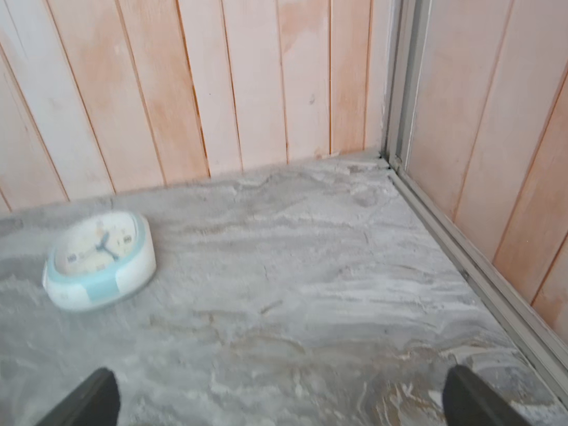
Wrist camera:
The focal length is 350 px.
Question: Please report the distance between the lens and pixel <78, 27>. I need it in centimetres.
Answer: 38.6 cm

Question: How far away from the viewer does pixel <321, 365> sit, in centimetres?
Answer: 27.2 cm

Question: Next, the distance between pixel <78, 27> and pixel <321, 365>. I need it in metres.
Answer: 0.422 m

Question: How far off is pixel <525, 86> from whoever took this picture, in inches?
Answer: 12.3 in

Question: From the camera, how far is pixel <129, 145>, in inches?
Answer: 18.4 in

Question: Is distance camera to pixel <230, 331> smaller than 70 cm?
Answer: yes

